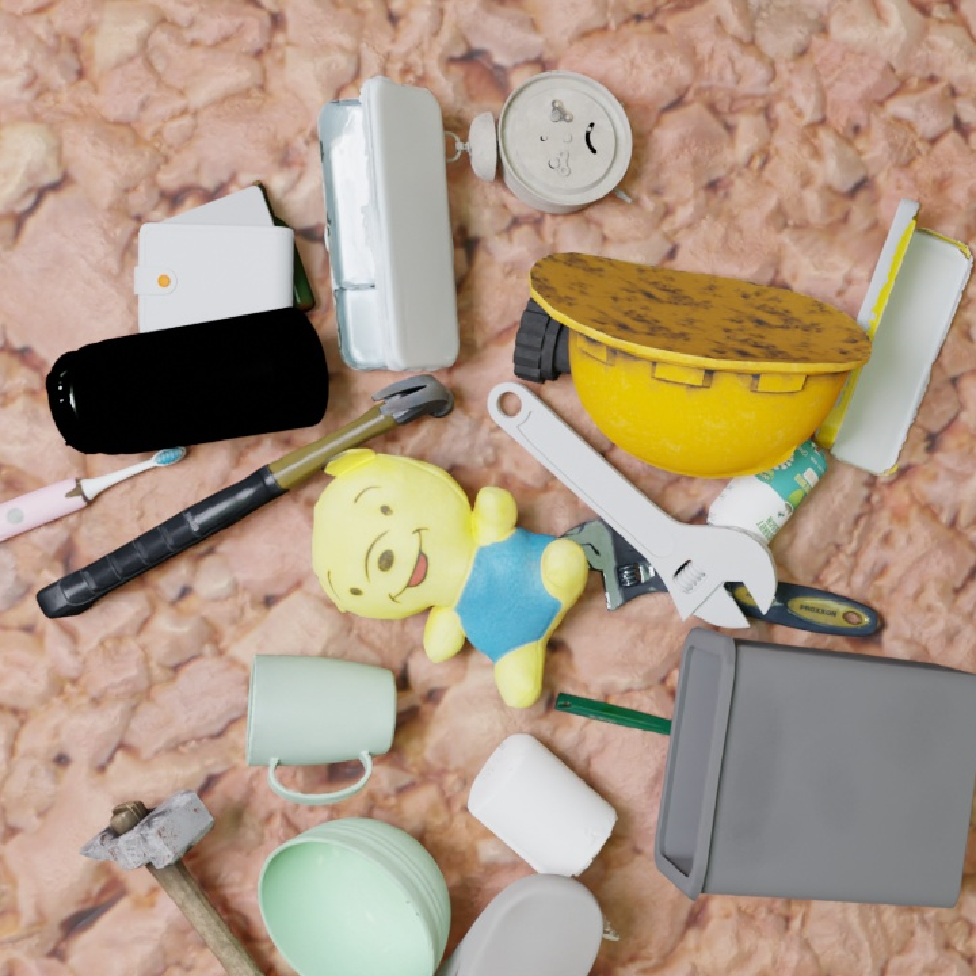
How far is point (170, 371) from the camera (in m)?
0.86
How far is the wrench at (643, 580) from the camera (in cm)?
100.3
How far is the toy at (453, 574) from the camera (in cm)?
94.1
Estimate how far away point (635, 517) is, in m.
0.96
